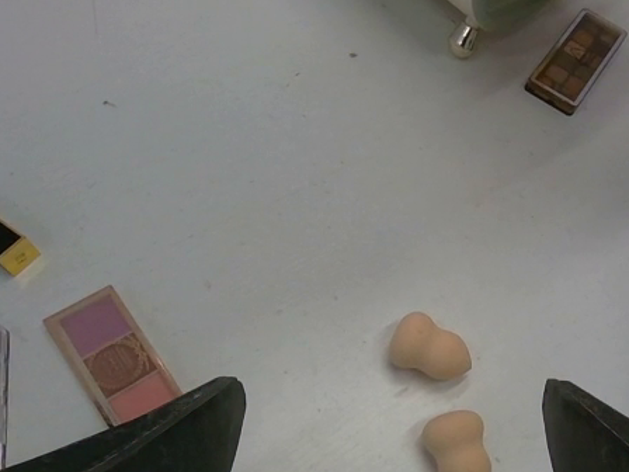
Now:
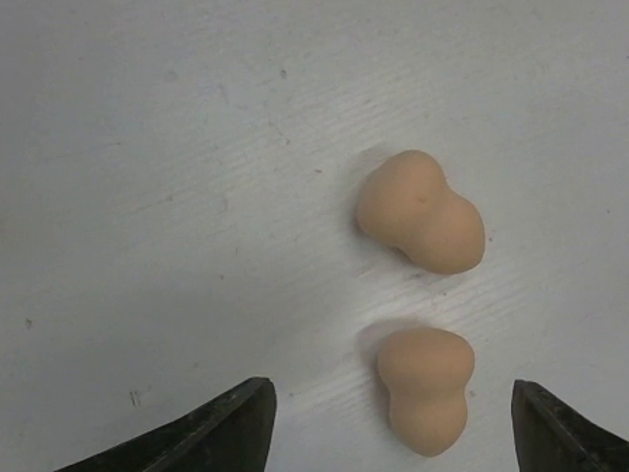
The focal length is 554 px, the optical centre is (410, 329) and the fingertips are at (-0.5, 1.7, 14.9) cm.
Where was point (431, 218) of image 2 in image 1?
[430, 341]
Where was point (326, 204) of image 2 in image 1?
[371, 358]
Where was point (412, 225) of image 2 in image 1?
[419, 347]
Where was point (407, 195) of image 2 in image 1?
[411, 331]
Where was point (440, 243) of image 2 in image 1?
[439, 355]
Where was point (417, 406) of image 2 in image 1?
[450, 453]
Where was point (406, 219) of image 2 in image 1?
[414, 344]
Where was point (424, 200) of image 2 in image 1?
[422, 331]
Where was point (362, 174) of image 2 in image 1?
[389, 338]
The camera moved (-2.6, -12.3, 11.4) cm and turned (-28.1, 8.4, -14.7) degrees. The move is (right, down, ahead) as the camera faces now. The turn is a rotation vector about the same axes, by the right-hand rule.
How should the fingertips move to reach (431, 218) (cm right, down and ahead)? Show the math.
Match in image 1: (430, 341)
Lens distortion: small
Corrected for the turn = (430, 341) rotated by (28.1, -8.4, 14.7) degrees = (380, 45)
Disparity in y = 45 − 218 = -173 px
Pixels from centre = 45 − 329 = -284 px
Depth = (focal length × move down − pixels from centre × move ahead) / disparity = (554 × (-12.3) − (-284) × 11.4) / (-173) = (-6814.2 − (-3237.6)) / (-173) = -3576.6 / (-173) = 20.7 cm
Right of the camera = (x − centre x) × depth / focal length = (431 − 410) × 20.7 / 554 = 0.8 cm
Down from the camera = (y − centre y) × depth / focal length = (218 − 329) × 20.7 / 554 = -4.1 cm
Offset = (right, down, depth) − fingertips = (0.8, -4.1, 20.7) − (-0.5, 1.7, 14.9) = (1.3, -5.8, 5.8) cm
Between the fingers? no
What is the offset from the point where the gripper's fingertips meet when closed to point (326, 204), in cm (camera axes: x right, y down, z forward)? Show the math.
Match in image 1: (371, 358)
Lens distortion: small
Corrected for the turn = (371, 358) rotated by (28.1, -8.4, 14.7) degrees = (310, 45)
Disparity in y = 45 − 204 = -159 px
Pixels from centre = 45 − 329 = -284 px
Depth = (focal length × move down − pixels from centre × move ahead) / disparity = (554 × (-12.3) − (-284) × 11.4) / (-159) = (-6814.2 − (-3237.6)) / (-159) = -3576.6 / (-159) = 22.5 cm
Right of the camera = (x − centre x) × depth / focal length = (326 − 410) × 22.5 / 554 = -3.4 cm
Down from the camera = (y − centre y) × depth / focal length = (204 − 329) × 22.5 / 554 = -5.1 cm
Offset = (right, down, depth) − fingertips = (-3.4, -5.1, 22.5) − (-0.5, 1.7, 14.9) = (-2.9, -6.8, 7.6) cm
Between the fingers? no
